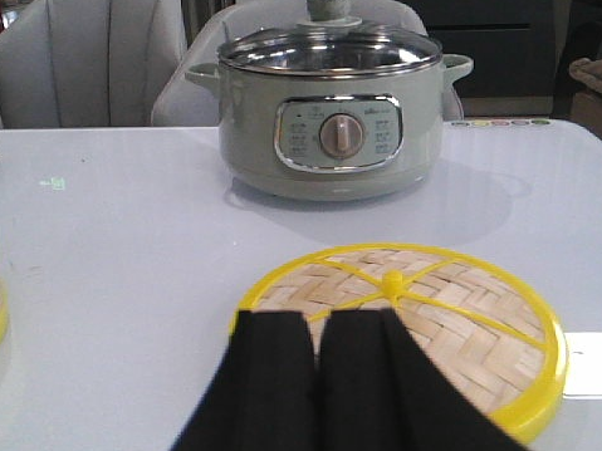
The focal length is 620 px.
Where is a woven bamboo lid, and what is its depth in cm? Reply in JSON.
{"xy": [488, 332], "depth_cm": 38.4}
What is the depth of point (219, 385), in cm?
9.2
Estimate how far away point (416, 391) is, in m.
0.087
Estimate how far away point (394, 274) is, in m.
0.409
